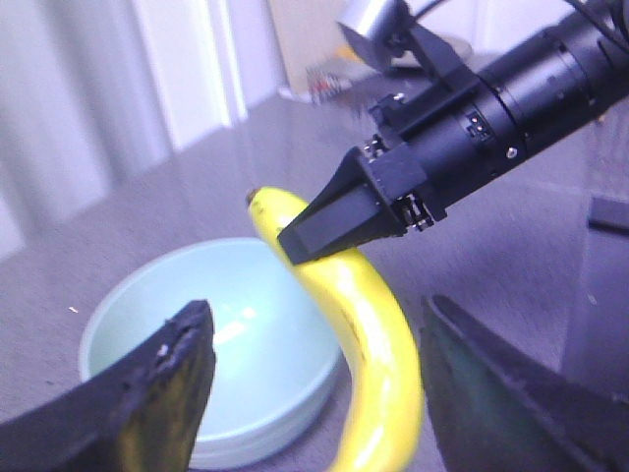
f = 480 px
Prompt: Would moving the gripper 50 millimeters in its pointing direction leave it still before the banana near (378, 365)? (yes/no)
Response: Yes.

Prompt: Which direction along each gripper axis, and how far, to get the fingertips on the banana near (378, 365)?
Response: Move the gripper 3.2 centimeters to the right, 7.5 centimeters down and 9.3 centimeters forward.

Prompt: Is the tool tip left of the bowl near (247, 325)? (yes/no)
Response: No.

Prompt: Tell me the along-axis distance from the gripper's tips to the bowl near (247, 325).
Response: It's 29.5 centimeters.

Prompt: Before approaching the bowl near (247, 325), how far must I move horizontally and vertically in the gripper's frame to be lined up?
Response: The in-plane displacement from the gripper axis to the bowl near (247, 325) amounts to 6.0 centimeters to the left and 18.4 centimeters down.

